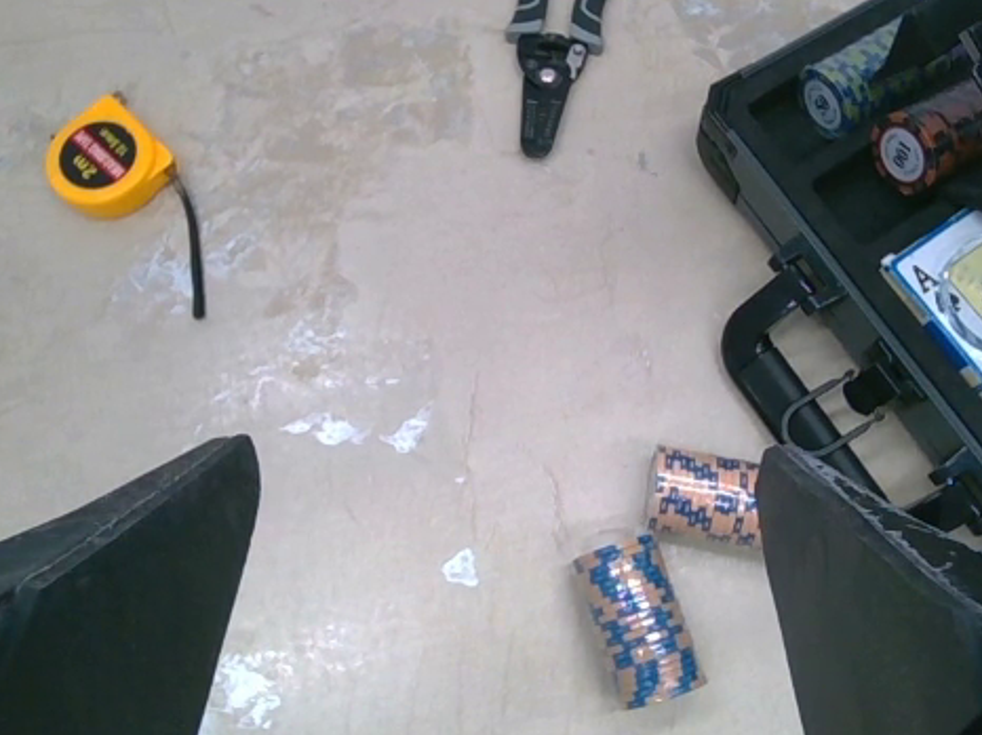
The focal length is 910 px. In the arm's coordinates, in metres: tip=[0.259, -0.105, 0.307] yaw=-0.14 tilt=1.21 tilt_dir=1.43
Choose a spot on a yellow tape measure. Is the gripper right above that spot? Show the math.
Yellow tape measure: at (108, 167)
Spot straight below the gripper: (529, 593)
Offset right in the picture ≈ -0.221 m
Offset up in the picture ≈ 0.209 m
Picture right, in the arm's axes = (cos(yaw), sin(yaw)) = (cos(-0.14), sin(-0.14)) = (0.990, -0.140)
Picture up, in the arm's axes = (-sin(yaw), cos(yaw)) = (0.140, 0.990)
Move = offset right · picture right + offset up · picture up = -0.221 · (0.990, -0.140) + 0.209 · (0.140, 0.990) = (-0.190, 0.238) m
Goal = tip + move = (0.259, -0.105) + (-0.190, 0.238) = (0.069, 0.133) m
Length of the move = √((-0.190)² + 0.238²) = 0.305 m
Lined up (within 0.02 m)? 0.305 ≥ 0.02, so no
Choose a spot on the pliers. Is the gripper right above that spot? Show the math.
Pliers: at (548, 53)
Spot straight below the gripper: (529, 593)
Offset right in the picture ≈ 0.009 m
Offset up in the picture ≈ 0.290 m
Picture right, in the arm's axes = (cos(yaw), sin(yaw)) = (cos(-0.14), sin(-0.14)) = (0.990, -0.140)
Picture up, in the arm's axes = (-sin(yaw), cos(yaw)) = (0.140, 0.990)
Move = offset right · picture right + offset up · picture up = 0.009 · (0.990, -0.140) + 0.290 · (0.140, 0.990) = (0.050, 0.286) m
Goal = tip + move = (0.259, -0.105) + (0.050, 0.286) = (0.309, 0.181) m
Length of the move = √(0.050² + 0.286²) = 0.290 m
Lined up (within 0.02 m)? 0.290 ≥ 0.02, so no
